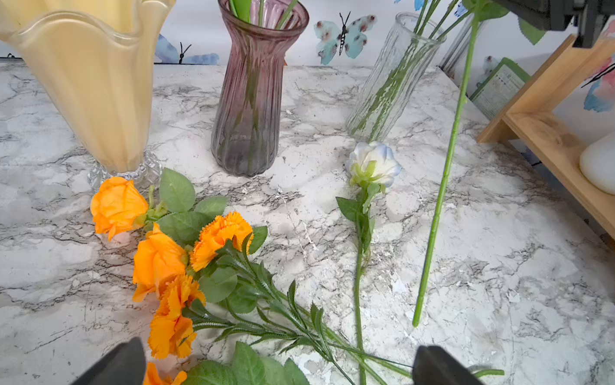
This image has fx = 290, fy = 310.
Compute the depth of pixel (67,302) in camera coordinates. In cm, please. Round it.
Approximately 28 centimetres
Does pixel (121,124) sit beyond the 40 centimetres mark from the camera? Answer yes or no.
No
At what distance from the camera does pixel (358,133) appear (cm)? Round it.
Approximately 55 centimetres
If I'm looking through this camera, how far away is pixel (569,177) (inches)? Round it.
Approximately 22 inches
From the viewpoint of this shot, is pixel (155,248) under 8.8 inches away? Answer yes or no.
No
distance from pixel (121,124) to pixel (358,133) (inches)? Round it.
Approximately 16 inches
